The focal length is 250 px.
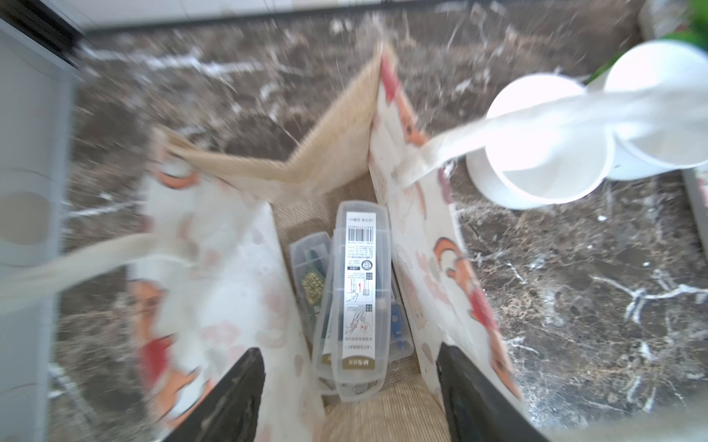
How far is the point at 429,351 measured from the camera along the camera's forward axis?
7.42 inches

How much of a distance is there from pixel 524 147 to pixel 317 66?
0.235 m

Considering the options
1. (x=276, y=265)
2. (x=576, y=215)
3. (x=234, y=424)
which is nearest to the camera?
(x=234, y=424)

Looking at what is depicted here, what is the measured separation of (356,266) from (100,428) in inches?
11.59

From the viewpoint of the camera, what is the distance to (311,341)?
229 mm

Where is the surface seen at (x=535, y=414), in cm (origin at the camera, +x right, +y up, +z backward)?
(17.1, -16.7, -22.9)

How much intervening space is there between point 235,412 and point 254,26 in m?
0.350

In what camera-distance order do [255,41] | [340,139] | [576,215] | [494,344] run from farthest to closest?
[255,41] > [576,215] > [340,139] > [494,344]

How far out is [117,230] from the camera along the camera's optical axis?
262 millimetres

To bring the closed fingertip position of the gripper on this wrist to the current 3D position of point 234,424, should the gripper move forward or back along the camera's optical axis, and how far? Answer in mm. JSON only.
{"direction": "back", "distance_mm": 22}

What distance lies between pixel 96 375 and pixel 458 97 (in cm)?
45.8

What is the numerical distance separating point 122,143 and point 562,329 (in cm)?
49.1

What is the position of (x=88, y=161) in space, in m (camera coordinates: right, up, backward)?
(-0.289, 0.062, -0.272)

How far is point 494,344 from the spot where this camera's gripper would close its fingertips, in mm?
60

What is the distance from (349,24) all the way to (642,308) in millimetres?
409

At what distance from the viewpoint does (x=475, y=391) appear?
71 mm

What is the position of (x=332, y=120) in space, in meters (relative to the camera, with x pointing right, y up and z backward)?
(-0.009, 0.045, -0.118)

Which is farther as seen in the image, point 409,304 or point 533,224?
point 533,224

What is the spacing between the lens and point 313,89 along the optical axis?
0.904 feet

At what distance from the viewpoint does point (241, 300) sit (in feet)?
0.572

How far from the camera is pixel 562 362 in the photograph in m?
0.234

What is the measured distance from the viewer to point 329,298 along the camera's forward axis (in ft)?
0.677

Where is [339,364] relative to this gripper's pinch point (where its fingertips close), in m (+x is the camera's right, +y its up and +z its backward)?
(-0.009, -0.047, -0.085)

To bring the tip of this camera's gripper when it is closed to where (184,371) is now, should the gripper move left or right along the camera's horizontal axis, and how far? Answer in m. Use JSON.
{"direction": "left", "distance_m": 0.080}

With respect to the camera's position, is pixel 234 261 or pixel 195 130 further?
pixel 195 130

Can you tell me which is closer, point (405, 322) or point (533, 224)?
point (405, 322)

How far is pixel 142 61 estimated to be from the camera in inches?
11.23
